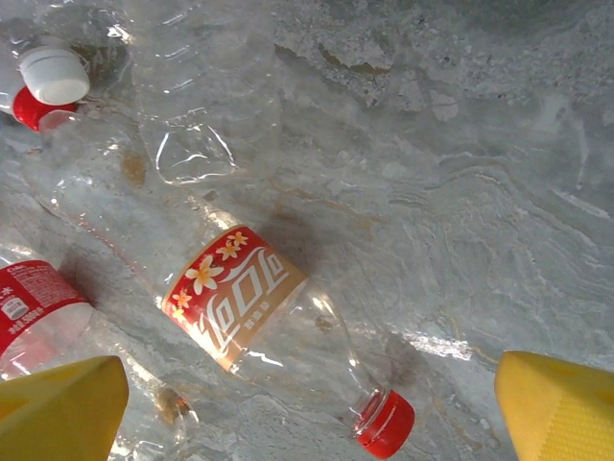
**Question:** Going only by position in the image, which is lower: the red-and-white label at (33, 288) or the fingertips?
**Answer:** the fingertips

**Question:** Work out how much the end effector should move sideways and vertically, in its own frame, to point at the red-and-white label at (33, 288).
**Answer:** 178 mm left, 64 mm down

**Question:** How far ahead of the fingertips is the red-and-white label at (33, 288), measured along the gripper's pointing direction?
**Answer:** 132 mm

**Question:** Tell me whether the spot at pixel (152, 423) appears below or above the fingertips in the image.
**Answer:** below

